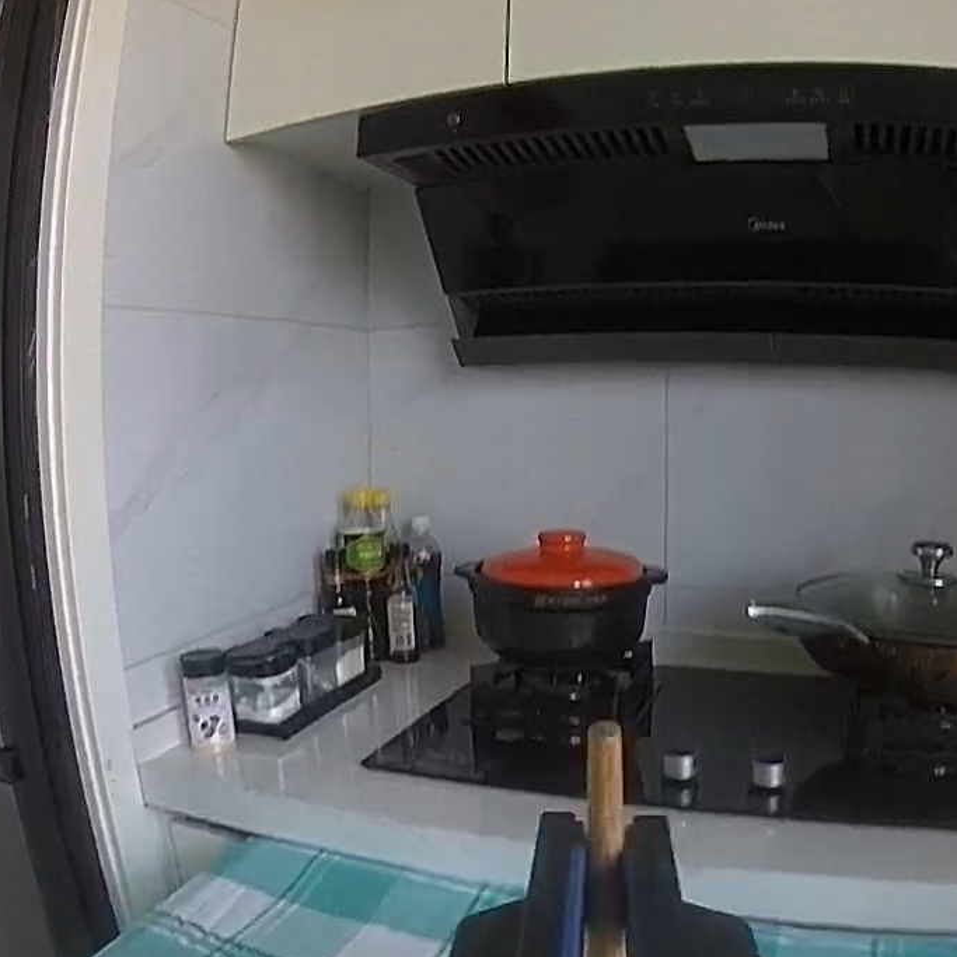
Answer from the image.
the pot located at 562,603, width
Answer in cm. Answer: 20.4 cm
